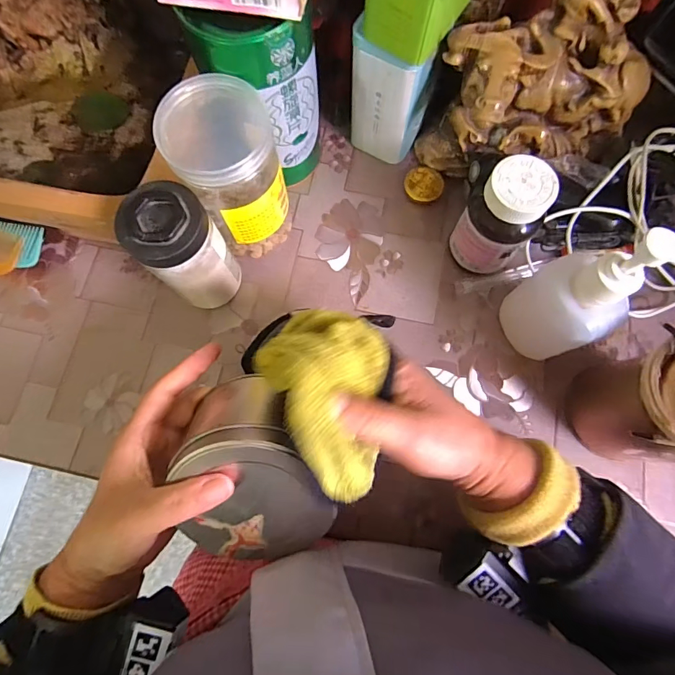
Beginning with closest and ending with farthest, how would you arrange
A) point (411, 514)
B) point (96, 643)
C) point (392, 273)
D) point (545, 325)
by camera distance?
point (96, 643) → point (545, 325) → point (411, 514) → point (392, 273)

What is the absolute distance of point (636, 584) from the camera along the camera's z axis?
24.1 cm

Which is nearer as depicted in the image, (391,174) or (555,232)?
(555,232)

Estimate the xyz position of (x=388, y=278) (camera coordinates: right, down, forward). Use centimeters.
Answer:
(5.3, -6.1, 42.3)

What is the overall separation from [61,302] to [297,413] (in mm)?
349

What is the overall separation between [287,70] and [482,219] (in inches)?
7.77

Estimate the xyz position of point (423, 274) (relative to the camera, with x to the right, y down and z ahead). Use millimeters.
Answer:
(88, -66, 425)

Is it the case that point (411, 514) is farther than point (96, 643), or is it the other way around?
point (411, 514)

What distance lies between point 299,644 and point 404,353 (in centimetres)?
25.3

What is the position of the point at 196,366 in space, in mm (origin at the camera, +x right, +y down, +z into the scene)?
(-98, 19, 288)

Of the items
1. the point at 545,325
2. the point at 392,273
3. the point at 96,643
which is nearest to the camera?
the point at 96,643

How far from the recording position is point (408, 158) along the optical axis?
45.3cm

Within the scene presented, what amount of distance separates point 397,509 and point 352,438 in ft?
0.633

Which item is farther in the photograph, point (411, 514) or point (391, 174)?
point (391, 174)

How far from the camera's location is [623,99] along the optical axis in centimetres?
37.5

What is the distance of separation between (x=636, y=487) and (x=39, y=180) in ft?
2.058

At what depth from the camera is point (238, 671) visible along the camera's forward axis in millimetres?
203

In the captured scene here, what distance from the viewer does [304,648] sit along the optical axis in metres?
0.206

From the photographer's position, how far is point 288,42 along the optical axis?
0.943ft

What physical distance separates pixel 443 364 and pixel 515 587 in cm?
18.8

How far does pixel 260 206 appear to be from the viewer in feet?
1.119

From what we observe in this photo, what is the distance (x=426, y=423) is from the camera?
232mm

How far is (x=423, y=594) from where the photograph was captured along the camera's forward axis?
9.96 inches
